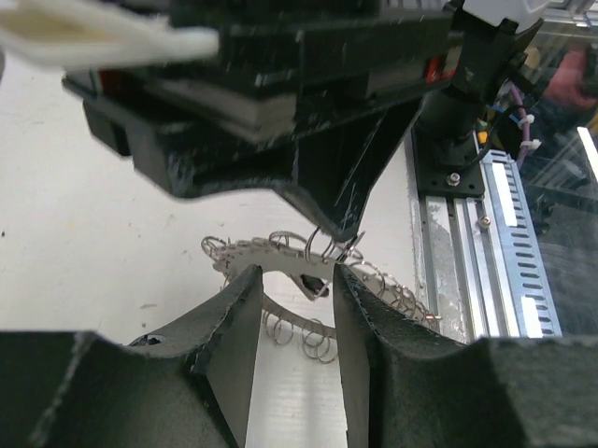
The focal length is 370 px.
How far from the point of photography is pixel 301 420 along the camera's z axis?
274mm

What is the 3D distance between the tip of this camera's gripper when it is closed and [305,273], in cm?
4.3

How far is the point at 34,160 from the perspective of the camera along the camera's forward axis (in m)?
0.382

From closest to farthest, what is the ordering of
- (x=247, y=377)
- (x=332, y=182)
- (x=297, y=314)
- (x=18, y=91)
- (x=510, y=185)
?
(x=247, y=377) → (x=332, y=182) → (x=297, y=314) → (x=510, y=185) → (x=18, y=91)

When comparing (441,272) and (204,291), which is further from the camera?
(441,272)

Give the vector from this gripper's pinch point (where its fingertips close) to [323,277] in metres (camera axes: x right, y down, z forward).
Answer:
(0.012, 0.008, 0.040)

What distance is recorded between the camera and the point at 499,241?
363mm

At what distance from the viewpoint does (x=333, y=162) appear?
0.447 feet

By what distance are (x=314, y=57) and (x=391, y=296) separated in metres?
0.136

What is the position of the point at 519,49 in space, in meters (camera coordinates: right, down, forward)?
(0.185, -0.149, 0.304)

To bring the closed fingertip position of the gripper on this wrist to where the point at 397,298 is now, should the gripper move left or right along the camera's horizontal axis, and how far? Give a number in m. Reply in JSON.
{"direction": "right", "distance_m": 0.048}

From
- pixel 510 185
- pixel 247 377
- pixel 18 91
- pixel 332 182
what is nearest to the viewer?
pixel 247 377

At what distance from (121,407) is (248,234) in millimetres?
312

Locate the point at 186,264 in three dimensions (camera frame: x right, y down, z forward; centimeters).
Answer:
(-10.2, 3.4, 33.2)

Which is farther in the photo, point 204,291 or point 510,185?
point 510,185

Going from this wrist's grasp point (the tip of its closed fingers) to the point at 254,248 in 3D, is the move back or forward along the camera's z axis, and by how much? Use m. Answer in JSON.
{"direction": "forward", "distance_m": 0.046}

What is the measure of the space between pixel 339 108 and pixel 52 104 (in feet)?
1.494

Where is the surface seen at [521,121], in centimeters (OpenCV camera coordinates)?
(27.0, -12.9, 44.0)

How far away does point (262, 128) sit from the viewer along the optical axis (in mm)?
62

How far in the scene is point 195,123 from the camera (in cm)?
7.1

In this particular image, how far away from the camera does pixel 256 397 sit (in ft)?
0.921

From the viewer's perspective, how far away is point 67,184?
0.369 meters

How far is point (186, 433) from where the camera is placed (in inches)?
2.37

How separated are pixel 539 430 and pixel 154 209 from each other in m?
0.369

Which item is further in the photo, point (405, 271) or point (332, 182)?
point (405, 271)

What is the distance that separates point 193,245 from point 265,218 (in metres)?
0.072
